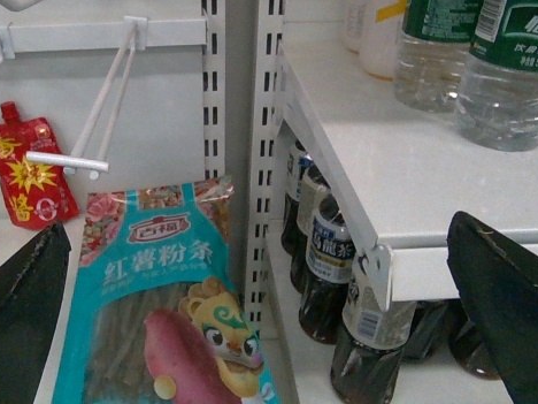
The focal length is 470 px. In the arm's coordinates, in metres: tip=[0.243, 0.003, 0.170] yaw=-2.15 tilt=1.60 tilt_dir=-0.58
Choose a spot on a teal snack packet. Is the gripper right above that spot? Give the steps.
Teal snack packet: pixel (162, 311)
Where the gripper would land: below the picture
Error right in the picture ≈ -0.059 m
Error up in the picture ≈ 0.229 m
Picture right, in the arm's axes = (cos(yaw), sin(yaw)) = (cos(-2.15), sin(-2.15)) = (-0.547, -0.837)
Picture up, in the arm's axes = (-sin(yaw), cos(yaw)) = (0.837, -0.547)
Move = error right · picture right + error up · picture up = -0.059 · (-0.547, -0.837) + 0.229 · (0.837, -0.547) = (0.224, -0.076) m
New position = tip + move = (0.243, 0.003) + (0.224, -0.076) = (0.467, -0.073) m
Distance to move = √(0.224² + (-0.076)²) = 0.237 m
Lined up (within 0.02 m)? 0.237 ≥ 0.02, so no
